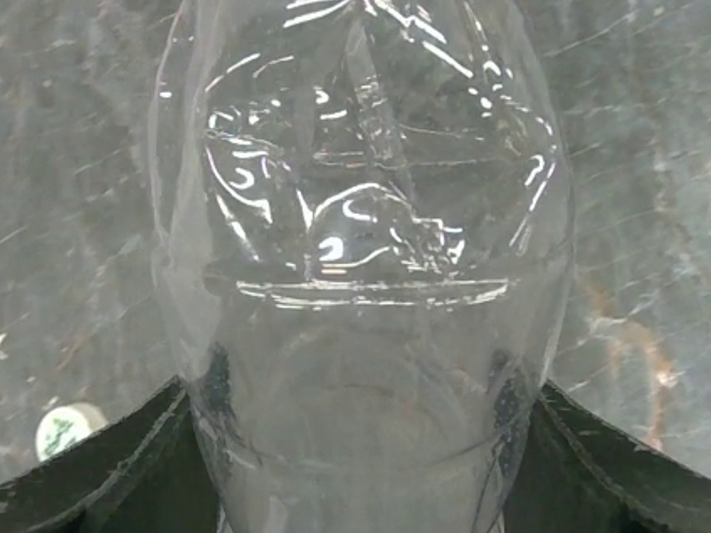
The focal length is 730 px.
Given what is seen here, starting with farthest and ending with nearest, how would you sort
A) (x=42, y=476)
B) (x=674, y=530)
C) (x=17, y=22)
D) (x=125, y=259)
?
1. (x=17, y=22)
2. (x=125, y=259)
3. (x=42, y=476)
4. (x=674, y=530)

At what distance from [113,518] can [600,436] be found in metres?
0.063

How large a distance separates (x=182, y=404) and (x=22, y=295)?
25.7cm

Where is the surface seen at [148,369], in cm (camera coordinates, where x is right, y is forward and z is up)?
(-8.8, 31.1, -4.4)

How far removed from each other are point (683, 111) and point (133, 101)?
226mm

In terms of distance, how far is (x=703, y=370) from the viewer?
23.8cm

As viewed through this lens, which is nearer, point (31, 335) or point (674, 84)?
point (674, 84)

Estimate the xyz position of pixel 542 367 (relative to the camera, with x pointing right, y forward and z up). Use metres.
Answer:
(0.066, 0.254, -0.036)

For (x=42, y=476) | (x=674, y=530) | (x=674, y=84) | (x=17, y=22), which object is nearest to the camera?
(x=674, y=530)

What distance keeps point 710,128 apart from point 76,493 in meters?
0.235

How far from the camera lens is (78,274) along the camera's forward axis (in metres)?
0.327

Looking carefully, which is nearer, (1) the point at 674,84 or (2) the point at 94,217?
(1) the point at 674,84

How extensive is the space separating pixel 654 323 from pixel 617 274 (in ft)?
0.068

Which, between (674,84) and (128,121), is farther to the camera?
(128,121)

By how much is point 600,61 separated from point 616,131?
0.087ft

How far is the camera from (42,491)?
8.2 cm

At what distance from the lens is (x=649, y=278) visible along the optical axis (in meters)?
0.247

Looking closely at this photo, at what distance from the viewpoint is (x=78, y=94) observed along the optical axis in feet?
1.104

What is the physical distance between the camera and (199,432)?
11.5 cm

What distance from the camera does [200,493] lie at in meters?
0.115

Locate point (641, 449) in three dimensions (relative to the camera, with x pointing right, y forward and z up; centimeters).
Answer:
(3.7, 9.3, -2.4)

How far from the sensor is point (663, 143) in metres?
0.249

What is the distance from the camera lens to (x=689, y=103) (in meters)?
0.247
